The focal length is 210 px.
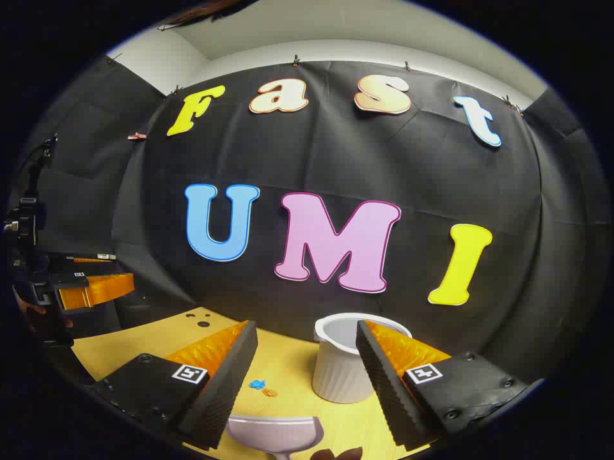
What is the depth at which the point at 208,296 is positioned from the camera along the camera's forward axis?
67.7 centimetres

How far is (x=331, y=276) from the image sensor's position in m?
0.54

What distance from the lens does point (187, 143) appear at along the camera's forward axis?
0.63 m

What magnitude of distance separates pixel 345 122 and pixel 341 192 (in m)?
0.24

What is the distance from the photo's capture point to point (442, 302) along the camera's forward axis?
1.490 ft

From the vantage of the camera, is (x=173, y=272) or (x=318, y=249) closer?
(x=318, y=249)

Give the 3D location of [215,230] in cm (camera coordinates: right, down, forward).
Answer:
(-29.7, 0.2, 62.0)

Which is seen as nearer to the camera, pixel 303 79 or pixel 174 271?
pixel 303 79

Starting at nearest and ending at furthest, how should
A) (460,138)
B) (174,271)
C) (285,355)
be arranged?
(460,138) → (285,355) → (174,271)

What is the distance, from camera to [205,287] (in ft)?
2.20

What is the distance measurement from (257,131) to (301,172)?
0.22m

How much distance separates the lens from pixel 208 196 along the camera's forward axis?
1.997 feet

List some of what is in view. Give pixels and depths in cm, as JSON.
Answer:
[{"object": "white bin", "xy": [342, 370], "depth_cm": 26.6}]

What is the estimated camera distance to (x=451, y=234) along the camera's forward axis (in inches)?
17.41

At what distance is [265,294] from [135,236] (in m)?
0.62

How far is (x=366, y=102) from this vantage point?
481 mm

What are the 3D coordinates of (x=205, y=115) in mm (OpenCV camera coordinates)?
(-391, -510, 611)

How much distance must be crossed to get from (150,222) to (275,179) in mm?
605
